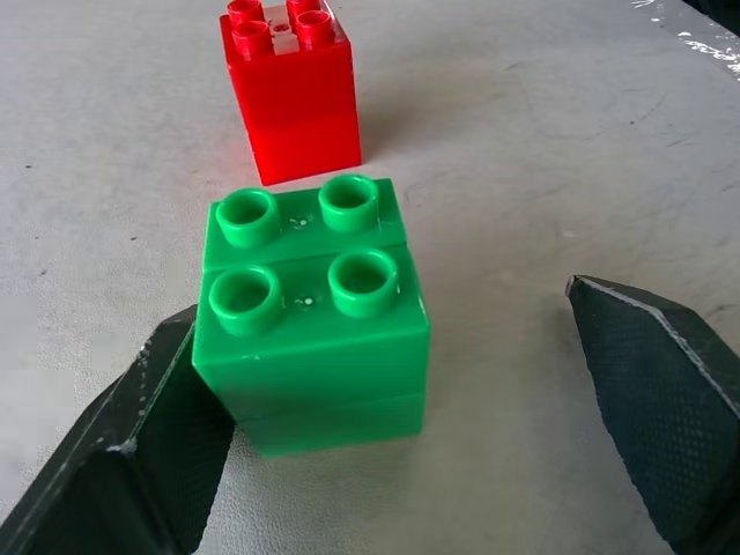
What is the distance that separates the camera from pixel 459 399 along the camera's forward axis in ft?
0.298

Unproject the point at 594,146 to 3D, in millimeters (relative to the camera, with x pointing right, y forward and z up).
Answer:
(67, 134, 40)

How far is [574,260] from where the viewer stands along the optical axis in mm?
110

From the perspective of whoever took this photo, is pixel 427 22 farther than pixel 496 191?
Yes

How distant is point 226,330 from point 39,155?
0.133 m

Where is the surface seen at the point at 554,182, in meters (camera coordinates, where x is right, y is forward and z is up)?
(0.051, 0.126, 0.027)

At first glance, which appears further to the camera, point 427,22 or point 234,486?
point 427,22

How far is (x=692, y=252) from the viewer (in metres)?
0.109

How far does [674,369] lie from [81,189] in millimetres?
157

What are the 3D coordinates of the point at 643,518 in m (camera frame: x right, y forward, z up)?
(0.046, 0.075, -0.040)

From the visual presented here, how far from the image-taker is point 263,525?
80 millimetres

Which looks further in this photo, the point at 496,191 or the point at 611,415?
the point at 496,191

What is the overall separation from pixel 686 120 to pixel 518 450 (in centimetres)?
12.1

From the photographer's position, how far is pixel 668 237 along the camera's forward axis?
112 mm

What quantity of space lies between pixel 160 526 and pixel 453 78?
157 mm

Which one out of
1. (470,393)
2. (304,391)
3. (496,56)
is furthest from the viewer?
(496,56)

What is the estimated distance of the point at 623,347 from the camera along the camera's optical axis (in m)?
0.080

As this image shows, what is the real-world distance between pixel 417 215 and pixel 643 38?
126 millimetres

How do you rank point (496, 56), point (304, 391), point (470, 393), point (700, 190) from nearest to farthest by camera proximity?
point (304, 391), point (470, 393), point (700, 190), point (496, 56)

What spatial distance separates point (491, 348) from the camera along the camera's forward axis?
0.318 ft

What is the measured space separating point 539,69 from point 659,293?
9.8 centimetres

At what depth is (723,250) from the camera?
4.27 inches

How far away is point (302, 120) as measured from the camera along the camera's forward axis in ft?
0.396
